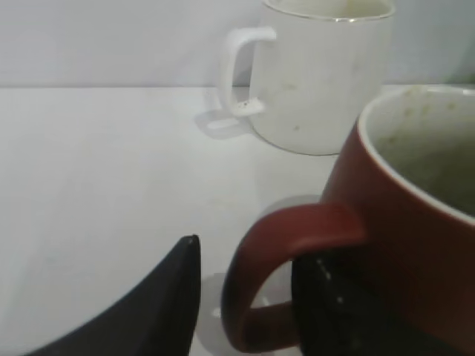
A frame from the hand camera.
(1) lateral/vertical alignment correction for the red cup at 415,245
[cm] Roughly is fine. Positive means left and down.
Solution: [-4, -3]
